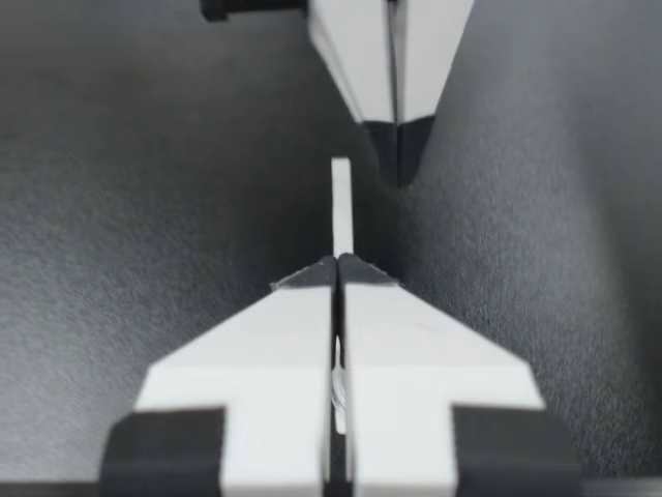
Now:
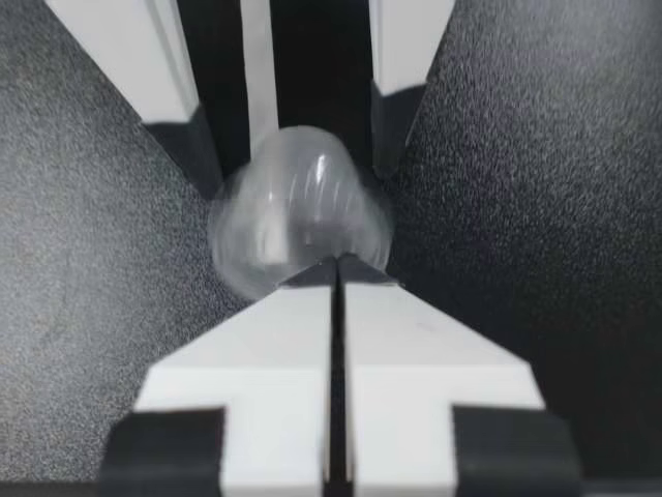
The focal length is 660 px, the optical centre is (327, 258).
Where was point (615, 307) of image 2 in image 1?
[591, 458]
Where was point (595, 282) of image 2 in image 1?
[575, 439]
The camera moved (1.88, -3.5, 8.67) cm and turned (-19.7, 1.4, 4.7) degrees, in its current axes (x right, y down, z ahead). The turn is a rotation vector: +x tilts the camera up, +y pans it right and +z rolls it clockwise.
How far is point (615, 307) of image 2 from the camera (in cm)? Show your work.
Same point in image 1: (591, 458)
Lens distortion: small
Corrected for the turn = (591, 458) rotated by (19.7, -1.4, -4.7) degrees = (569, 204)
Shift in y = 204 - 307 = -103 px
Pixels from centre = 204 - 258 = -54 px
Depth = (focal length × move down - pixels from centre × move ahead) / shift = (660 × (-3.5) - (-54) × 8.67) / (-103) = (-2310 - (-468.18)) / (-103) = -1841.82 / (-103) = 17.9 cm
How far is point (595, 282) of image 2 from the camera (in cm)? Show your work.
Same point in image 1: (575, 439)
Lens distortion: small
Corrected for the turn = (575, 439) rotated by (19.7, -1.4, -4.7) degrees = (554, 188)
Shift in y = 188 - 282 = -94 px
Pixels from centre = 188 - 258 = -70 px
Depth = (focal length × move down - pixels from centre × move ahead) / shift = (660 × (-3.5) - (-70) × 8.67) / (-94) = (-2310 - (-606.9)) / (-94) = -1703.1 / (-94) = 18.1 cm
